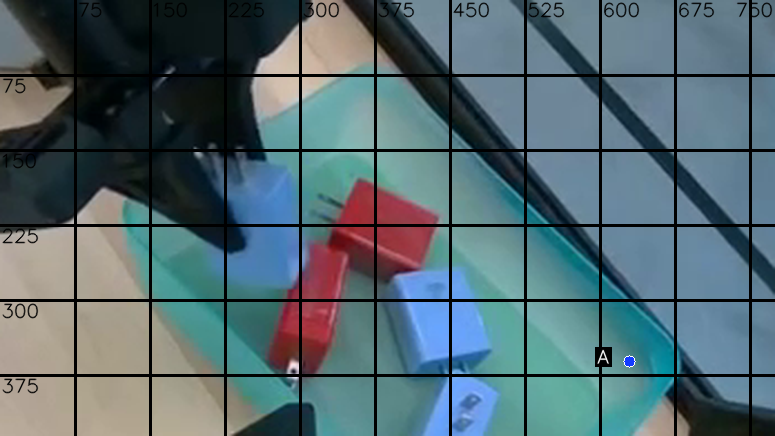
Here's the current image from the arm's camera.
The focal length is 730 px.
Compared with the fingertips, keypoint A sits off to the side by 9.9 cm right.
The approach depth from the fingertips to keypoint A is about 29.9 cm.
